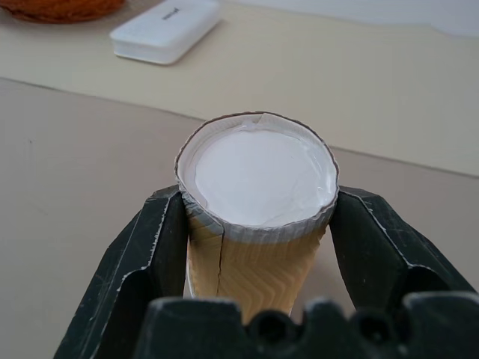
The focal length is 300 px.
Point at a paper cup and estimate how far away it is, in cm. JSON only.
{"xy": [257, 173], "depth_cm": 9.5}
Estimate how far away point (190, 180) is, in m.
0.091
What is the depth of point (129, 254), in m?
0.062
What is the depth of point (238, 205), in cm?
8.4
